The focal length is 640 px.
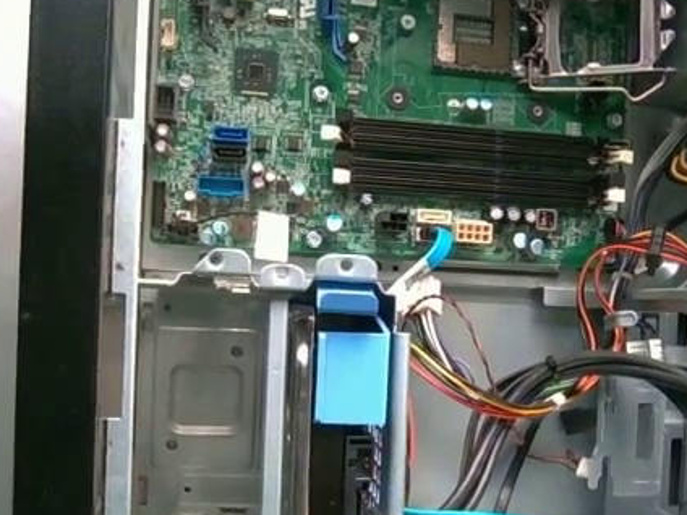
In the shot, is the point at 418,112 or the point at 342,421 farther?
the point at 418,112

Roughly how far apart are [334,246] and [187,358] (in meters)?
0.095

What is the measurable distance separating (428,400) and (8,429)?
0.216m

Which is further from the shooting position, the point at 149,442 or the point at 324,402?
the point at 149,442

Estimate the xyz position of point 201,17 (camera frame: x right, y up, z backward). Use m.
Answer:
(-0.069, 0.117, -0.322)

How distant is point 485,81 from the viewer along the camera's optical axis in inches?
13.41

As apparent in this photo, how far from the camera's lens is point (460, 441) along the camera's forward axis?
13.47 inches

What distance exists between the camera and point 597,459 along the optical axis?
29.3cm

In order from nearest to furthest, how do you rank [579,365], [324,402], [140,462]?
[324,402] < [579,365] < [140,462]

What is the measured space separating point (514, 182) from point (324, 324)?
0.188 metres

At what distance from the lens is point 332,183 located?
0.325 metres

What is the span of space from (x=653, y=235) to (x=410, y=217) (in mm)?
118

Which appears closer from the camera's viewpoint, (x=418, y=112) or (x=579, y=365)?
(x=579, y=365)

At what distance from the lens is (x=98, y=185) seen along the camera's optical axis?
0.157 m

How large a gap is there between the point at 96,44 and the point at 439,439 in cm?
26.1

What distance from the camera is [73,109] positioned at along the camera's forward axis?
0.158m

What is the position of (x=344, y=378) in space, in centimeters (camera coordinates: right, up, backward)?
(0.0, -3.4, -18.0)

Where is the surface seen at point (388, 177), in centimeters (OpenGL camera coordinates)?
(2.2, 4.0, -32.5)

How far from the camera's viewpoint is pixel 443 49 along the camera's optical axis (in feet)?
1.106

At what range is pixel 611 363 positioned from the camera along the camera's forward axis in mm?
280

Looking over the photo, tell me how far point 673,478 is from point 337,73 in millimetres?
285

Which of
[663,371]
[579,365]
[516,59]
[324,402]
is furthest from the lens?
[516,59]

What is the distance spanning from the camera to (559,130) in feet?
1.131
